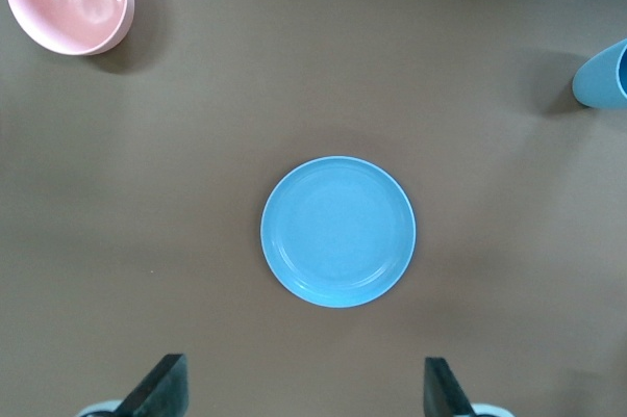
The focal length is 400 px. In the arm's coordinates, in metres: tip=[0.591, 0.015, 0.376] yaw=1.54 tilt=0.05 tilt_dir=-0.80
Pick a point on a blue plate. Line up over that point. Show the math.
Blue plate: at (339, 228)
Where the gripper would land: (333, 223)
Gap right in the picture ≈ 0.006 m
Gap up in the picture ≈ -0.007 m
Picture right, in the arm's axes = (cos(yaw), sin(yaw)) = (cos(1.54), sin(1.54)) = (0.031, 1.000)
Picture up, in the arm's axes = (-sin(yaw), cos(yaw)) = (-1.000, 0.031)
Move = gap right × picture right + gap up × picture up = 0.006 × (0.031, 1.000) + (-0.007) × (-1.000, 0.031) = (0.007, 0.006) m
Goal = tip + move = (0.591, 0.015) + (0.007, 0.006) = (0.598, 0.021) m
Distance to move = √(0.007² + 0.006²) = 0.009 m
Lined up to begin with (within 0.02 m)? 0.009 < 0.02, so yes
